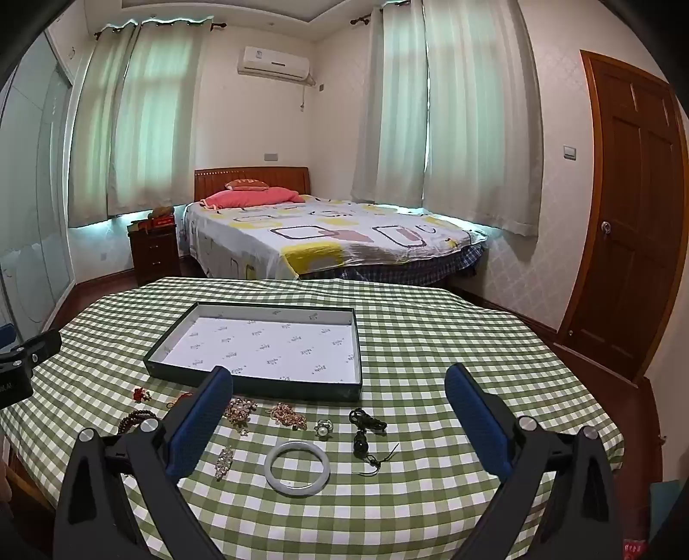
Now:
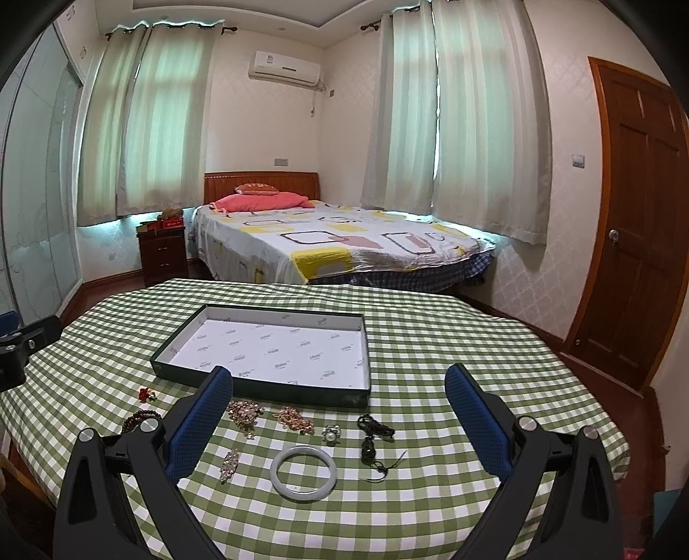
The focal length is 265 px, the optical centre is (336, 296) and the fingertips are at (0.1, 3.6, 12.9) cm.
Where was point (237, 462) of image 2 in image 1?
[231, 458]
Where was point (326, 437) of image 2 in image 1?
[318, 432]
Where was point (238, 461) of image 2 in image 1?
[232, 458]
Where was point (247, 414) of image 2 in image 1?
[240, 411]
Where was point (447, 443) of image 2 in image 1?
[439, 436]
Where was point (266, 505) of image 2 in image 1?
[261, 501]
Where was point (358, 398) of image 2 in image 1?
[349, 392]
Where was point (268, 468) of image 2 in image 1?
[262, 463]
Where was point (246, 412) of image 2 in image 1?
[239, 409]
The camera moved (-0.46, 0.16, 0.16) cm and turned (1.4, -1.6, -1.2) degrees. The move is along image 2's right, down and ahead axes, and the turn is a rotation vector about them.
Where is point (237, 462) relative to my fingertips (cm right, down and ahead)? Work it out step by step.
Same point in image 1: (231, 458)
Lens distortion: too large to triangulate
Depth by eye ≈ 23.2 cm
Right of the camera ≈ -10.8 cm
Down from the camera ≈ 18.1 cm
From the fingertips = (right, down, depth) - fingertips = (-10.8, 18.1, 23.2) - (0.1, 3.6, 12.9) = (-10.9, 14.5, 10.3) cm
If I closed now, would that point be between the fingertips? no
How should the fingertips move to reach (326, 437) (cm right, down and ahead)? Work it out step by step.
Same point in image 1: (318, 432)
Lens distortion: too large to triangulate
Depth by eye ≈ 27.1 cm
Right of the camera ≈ -1.2 cm
Down from the camera ≈ 16.1 cm
From the fingertips = (right, down, depth) - fingertips = (-1.2, 16.1, 27.1) - (0.1, 3.6, 12.9) = (-1.3, 12.5, 14.2) cm
If I closed now, would that point be between the fingertips? no
